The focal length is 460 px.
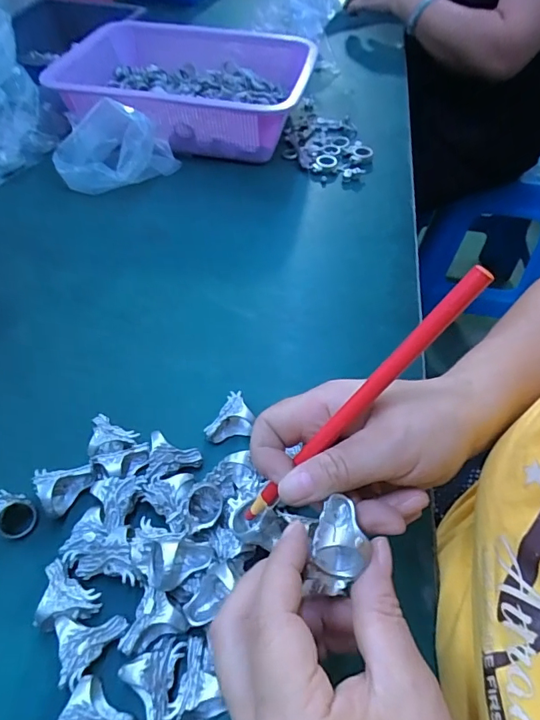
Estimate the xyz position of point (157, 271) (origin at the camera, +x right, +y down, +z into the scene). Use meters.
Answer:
(-0.111, -0.087, 0.454)

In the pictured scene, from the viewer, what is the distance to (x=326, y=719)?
0.469 ft

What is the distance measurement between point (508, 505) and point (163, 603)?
0.598ft

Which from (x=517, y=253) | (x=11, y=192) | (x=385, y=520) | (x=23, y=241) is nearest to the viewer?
(x=385, y=520)

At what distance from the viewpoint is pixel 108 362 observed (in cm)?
38.0

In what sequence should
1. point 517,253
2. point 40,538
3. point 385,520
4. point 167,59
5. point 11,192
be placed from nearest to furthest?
1. point 385,520
2. point 40,538
3. point 11,192
4. point 167,59
5. point 517,253

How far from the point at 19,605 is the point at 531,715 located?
0.843 ft

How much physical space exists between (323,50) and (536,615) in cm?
75.0

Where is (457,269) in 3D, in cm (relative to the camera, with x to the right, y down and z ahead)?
(56.9, -27.7, 140.1)

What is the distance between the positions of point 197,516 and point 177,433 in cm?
7.3

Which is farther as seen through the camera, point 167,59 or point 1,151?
point 167,59

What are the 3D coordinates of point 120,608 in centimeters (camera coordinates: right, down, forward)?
(-8.7, 14.4, 26.6)

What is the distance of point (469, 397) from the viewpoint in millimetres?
233

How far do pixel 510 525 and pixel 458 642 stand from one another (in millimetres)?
80

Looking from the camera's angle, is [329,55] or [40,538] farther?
[329,55]

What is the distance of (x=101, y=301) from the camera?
0.420 m

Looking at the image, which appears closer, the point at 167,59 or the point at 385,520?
the point at 385,520

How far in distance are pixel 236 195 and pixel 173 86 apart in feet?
0.793

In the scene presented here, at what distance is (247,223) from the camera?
50.3cm

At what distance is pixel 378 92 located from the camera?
67.3 centimetres

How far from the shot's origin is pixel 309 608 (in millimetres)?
200

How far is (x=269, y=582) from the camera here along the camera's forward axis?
0.565 ft

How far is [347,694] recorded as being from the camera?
6.05 inches
